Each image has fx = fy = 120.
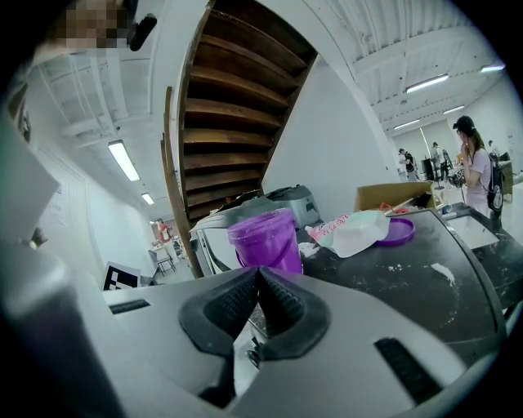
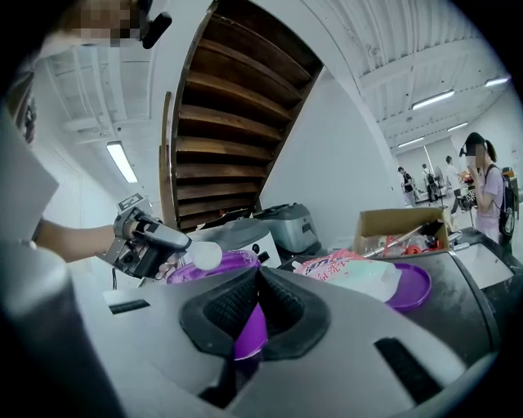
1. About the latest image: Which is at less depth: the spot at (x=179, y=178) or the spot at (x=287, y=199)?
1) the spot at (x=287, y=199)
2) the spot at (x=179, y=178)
2
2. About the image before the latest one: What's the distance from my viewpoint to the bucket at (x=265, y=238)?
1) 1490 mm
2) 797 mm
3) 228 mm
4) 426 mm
3
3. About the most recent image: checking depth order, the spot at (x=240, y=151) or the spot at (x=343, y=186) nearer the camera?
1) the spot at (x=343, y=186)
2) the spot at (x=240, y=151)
1
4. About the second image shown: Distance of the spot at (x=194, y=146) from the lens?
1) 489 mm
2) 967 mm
2
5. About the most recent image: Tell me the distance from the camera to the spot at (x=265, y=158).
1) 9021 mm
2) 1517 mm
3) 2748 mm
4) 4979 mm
2
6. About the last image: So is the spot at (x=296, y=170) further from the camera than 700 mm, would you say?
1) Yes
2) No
1
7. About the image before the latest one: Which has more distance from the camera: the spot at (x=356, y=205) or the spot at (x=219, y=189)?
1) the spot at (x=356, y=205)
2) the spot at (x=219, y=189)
2
